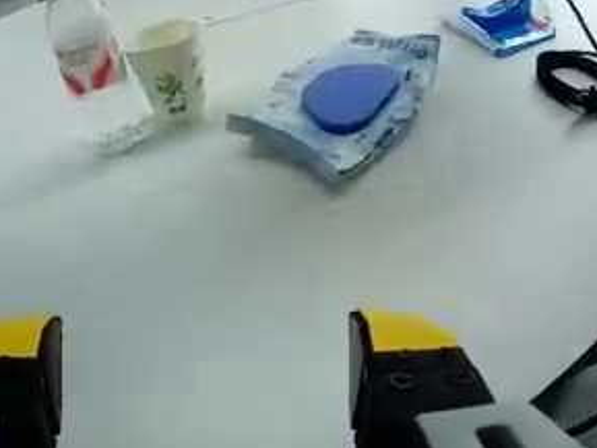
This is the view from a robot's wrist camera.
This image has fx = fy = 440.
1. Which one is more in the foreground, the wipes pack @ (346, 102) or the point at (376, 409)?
the point at (376, 409)
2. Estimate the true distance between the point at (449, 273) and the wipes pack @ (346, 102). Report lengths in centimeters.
about 17.8cm
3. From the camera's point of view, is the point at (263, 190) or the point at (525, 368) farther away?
the point at (263, 190)
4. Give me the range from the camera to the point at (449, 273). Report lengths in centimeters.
about 24.4cm
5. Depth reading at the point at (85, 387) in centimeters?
about 20.7cm
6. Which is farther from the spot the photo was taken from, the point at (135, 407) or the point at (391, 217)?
the point at (391, 217)
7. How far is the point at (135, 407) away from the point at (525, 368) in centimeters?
about 19.6cm
